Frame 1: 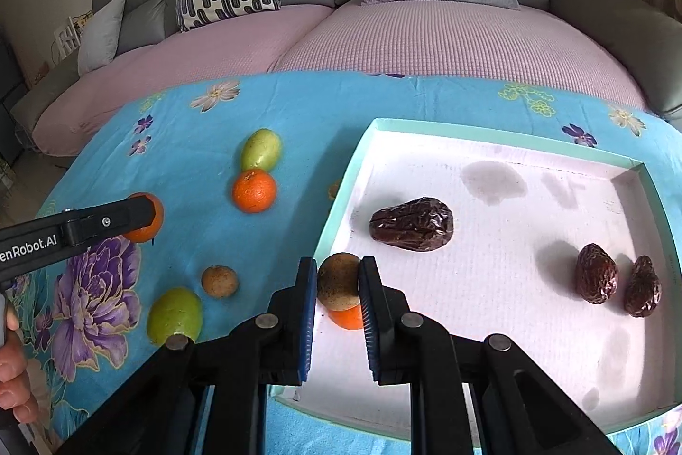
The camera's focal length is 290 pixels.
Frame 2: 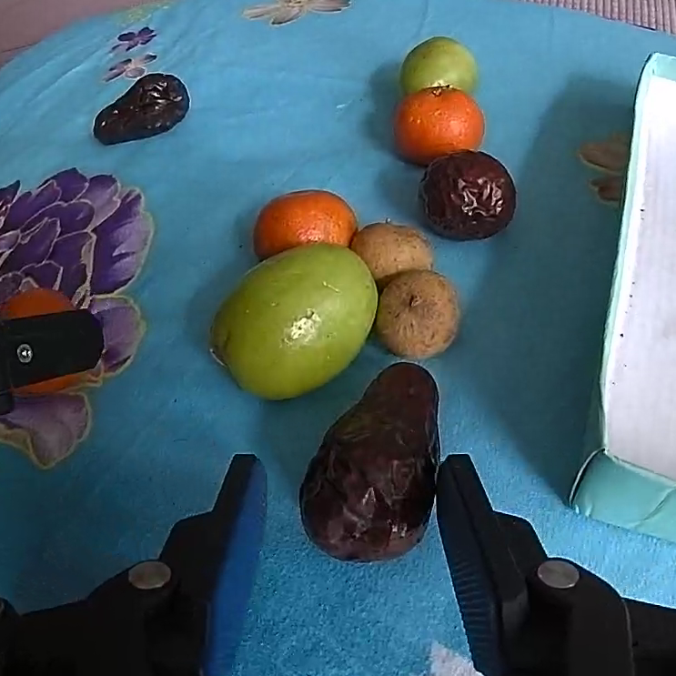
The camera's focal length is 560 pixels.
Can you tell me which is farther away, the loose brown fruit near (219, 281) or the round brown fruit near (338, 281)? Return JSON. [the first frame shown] {"result": "loose brown fruit"}
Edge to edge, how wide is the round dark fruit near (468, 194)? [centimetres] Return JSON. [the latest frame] {"result_cm": 3.3}
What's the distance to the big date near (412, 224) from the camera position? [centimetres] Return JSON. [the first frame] {"result_cm": 17.6}
